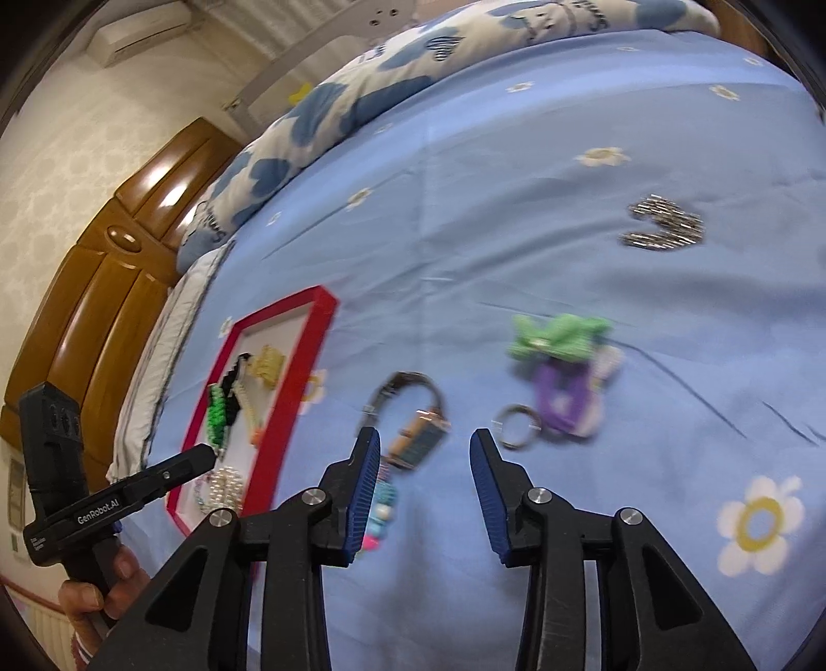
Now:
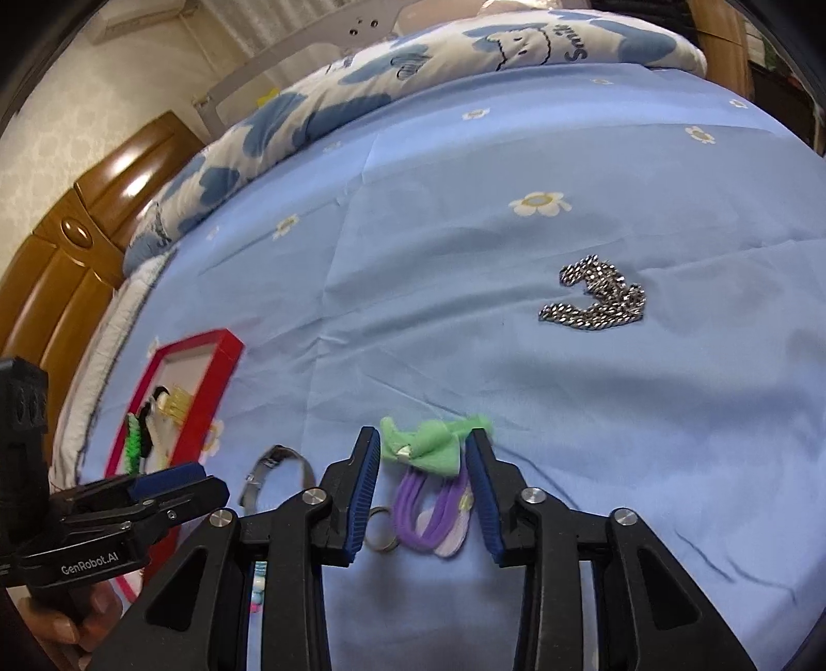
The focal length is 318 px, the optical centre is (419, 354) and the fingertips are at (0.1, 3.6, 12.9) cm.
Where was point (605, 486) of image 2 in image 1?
[700, 365]
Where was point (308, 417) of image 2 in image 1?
[425, 346]
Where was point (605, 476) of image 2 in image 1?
[699, 357]
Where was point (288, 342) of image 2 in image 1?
[389, 289]
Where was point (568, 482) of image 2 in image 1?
[672, 363]
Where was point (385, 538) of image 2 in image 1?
[521, 433]
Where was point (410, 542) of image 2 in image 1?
[555, 422]
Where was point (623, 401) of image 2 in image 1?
[702, 300]
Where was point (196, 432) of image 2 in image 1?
[294, 386]
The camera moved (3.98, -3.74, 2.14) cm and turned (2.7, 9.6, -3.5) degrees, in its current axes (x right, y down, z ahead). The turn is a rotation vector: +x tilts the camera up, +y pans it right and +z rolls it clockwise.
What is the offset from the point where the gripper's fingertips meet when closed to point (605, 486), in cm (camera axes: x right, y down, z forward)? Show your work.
In image 1: (700, 365)
Lens distortion: too large to triangulate
Depth by eye: about 11.2 cm
Right of the camera: about 8.0 cm
Down from the camera: about 5.7 cm
From the fingertips = (right, down, depth) - fingertips = (8.0, 5.7, 11.2) - (0.1, 3.6, 12.9) = (7.9, 2.1, -1.7) cm
Is that point where the fingertips would close? no
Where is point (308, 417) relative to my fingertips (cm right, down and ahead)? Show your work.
In image 1: (425, 346)
Lens distortion: too large to triangulate
Depth by eye: about 19.7 cm
Right of the camera: about -7.3 cm
Down from the camera: about 4.2 cm
From the fingertips = (right, down, depth) - fingertips = (-7.3, 4.2, 19.7) - (0.1, 3.6, 12.9) = (-7.4, 0.6, 6.8) cm
Is that point where the fingertips would close? no
